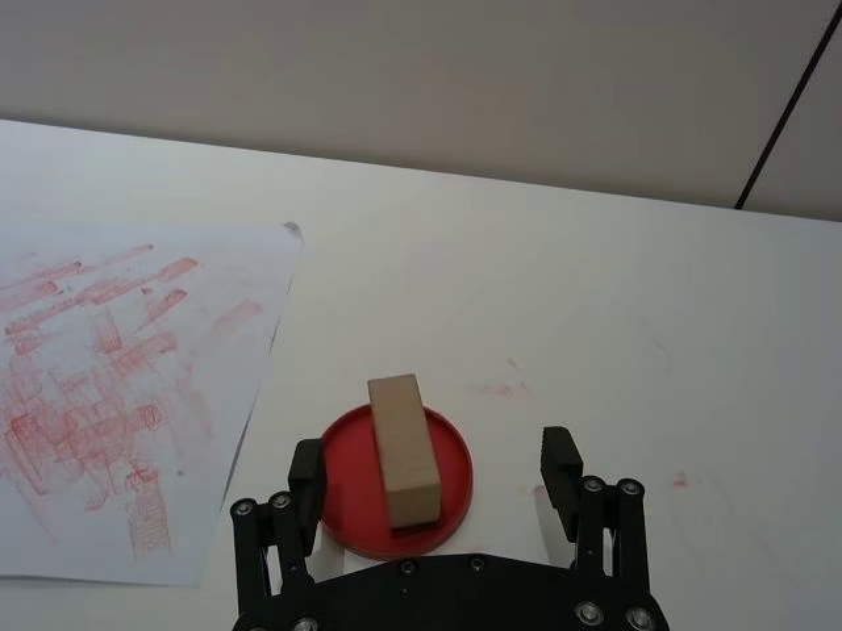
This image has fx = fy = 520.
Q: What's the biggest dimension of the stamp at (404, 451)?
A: 2.1 inches
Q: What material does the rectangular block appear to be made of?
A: The block appears to be made of wood.
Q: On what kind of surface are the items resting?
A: A plain white tabletop.
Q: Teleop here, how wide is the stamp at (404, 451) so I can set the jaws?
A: 0.7 inches
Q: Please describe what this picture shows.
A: A black two-fingered gripper is positioned near a light brown block resting in a round red dish, with a sheet of paper covered in red marks lying to the left.
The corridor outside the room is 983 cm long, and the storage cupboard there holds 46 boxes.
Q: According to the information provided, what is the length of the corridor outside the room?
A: The corridor is 983 cm long.
